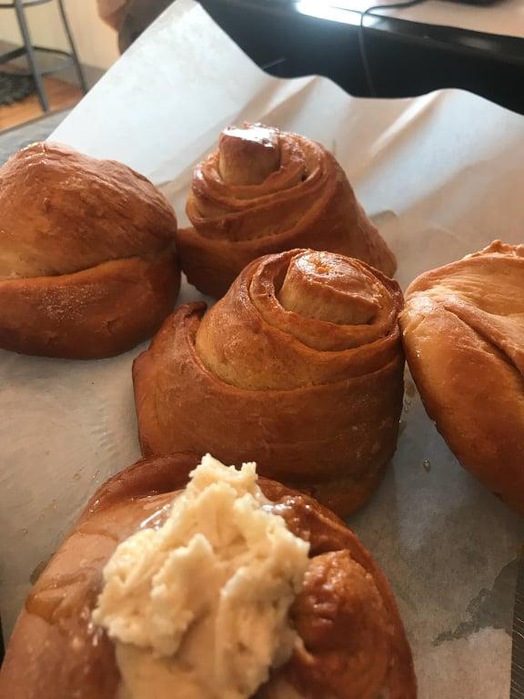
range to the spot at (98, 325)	0.415 metres
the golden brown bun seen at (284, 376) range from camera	0.353 metres
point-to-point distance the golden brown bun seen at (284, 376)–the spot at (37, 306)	0.114 metres
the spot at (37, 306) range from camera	0.406 metres
